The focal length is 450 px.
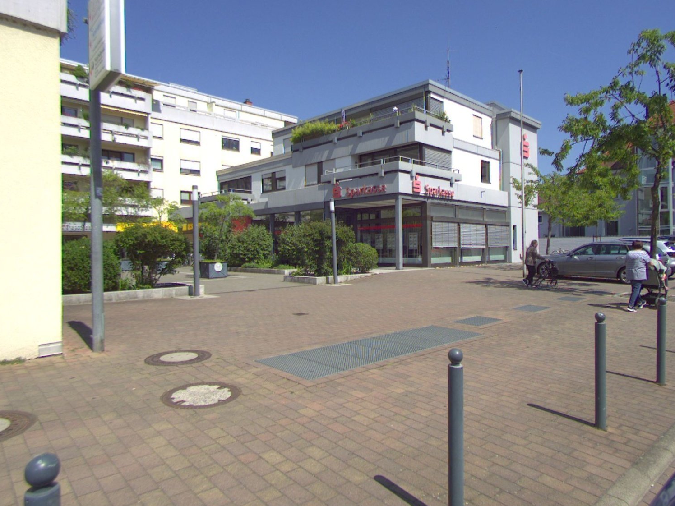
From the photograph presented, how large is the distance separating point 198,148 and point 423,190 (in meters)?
26.1

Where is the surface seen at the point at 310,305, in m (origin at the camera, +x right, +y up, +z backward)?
(-0.60, -1.13, -10.12)

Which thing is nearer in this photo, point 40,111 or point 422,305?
point 40,111

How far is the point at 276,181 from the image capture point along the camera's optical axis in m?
30.8

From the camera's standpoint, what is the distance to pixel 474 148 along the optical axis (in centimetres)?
2624

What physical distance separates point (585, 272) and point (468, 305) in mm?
8938

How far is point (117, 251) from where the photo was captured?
41.2 feet

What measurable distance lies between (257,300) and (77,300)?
4.38 m

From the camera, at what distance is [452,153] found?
24.7 m

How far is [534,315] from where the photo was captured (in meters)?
9.03

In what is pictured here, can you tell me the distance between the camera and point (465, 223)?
80.5 ft

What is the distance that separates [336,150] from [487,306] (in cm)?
1795

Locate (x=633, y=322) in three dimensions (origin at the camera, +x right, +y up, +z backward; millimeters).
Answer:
(5408, -1217, -8197)

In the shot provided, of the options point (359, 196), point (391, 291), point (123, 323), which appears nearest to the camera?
point (123, 323)

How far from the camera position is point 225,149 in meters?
42.6

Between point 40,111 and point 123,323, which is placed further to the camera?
point 123,323

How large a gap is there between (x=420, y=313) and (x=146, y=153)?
3404cm

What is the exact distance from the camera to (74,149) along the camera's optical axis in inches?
1271

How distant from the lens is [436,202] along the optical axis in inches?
894

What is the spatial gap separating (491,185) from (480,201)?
262cm

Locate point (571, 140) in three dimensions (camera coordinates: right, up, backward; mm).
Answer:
(6611, 3054, -12545)

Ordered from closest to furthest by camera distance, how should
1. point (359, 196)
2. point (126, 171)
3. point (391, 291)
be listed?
point (391, 291)
point (359, 196)
point (126, 171)

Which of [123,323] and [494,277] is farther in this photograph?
[494,277]
